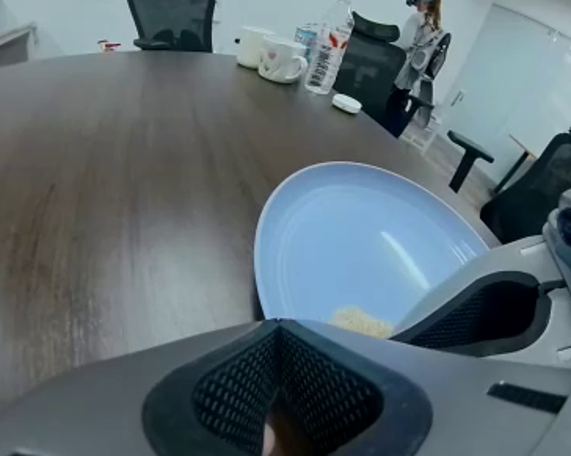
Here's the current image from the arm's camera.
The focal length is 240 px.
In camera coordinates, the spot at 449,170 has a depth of 2.79 meters.
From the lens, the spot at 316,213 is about 0.22 meters away.
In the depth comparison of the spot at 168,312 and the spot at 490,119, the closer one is the spot at 168,312.
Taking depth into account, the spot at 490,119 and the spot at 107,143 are 4.72 meters apart.
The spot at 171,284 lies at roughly 0.15 meters from the camera.
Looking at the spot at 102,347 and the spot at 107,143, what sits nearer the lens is the spot at 102,347.
